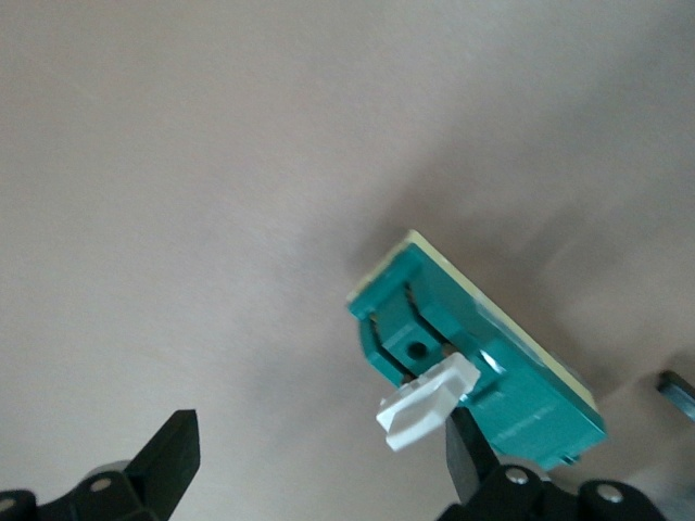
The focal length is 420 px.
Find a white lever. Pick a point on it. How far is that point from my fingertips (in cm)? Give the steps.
Where the fingertips would meet: pixel (322, 415), depth ≈ 16.4 cm
White lever: pixel (420, 406), depth ≈ 15.0 cm
Ahead = object depth − fingertip depth = 15.0 − 16.4 = -1.4 cm
Right of the fingertips ≈ 3.6 cm
Down from the fingertips ≈ -0.8 cm
Straight-line distance = √(ahead² + right² + down²) = √((-1.4)² + 3.6² + (-0.8)²) = 3.9 cm
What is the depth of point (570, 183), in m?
0.176
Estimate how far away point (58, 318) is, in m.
0.278
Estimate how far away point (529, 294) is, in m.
0.196
